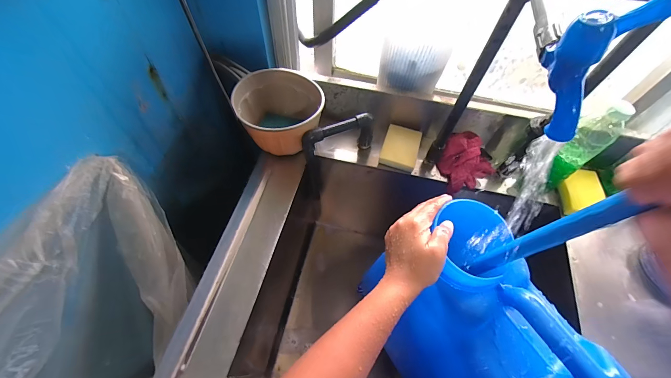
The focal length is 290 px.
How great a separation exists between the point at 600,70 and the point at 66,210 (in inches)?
29.16

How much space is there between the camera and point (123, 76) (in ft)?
1.44

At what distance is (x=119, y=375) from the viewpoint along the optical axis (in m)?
0.60

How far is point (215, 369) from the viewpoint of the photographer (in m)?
0.41

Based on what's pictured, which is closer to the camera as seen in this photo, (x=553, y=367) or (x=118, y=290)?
(x=553, y=367)

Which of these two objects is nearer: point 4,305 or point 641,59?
point 4,305

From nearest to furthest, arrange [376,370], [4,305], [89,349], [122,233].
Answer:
[4,305], [122,233], [89,349], [376,370]

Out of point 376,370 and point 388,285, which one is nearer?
point 388,285

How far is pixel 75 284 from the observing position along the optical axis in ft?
1.43

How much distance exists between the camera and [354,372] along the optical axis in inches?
11.59

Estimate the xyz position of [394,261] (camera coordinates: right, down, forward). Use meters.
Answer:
(0.075, 0.093, 0.367)

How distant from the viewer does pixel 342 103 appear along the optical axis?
0.63m

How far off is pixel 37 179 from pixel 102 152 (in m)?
0.11

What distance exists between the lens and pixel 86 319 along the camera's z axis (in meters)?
0.49

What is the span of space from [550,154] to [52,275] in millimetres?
610

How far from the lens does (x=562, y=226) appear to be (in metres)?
0.28

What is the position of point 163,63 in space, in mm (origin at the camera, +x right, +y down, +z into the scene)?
(-304, -221, 505)

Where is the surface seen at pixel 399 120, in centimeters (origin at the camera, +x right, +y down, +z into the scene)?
(15.2, -16.2, 68.3)

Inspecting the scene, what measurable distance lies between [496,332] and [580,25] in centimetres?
34.7

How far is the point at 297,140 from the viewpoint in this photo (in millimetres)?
559

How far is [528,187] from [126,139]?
57.2 cm

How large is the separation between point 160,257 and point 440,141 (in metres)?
0.55

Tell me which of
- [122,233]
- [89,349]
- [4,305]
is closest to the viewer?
[4,305]
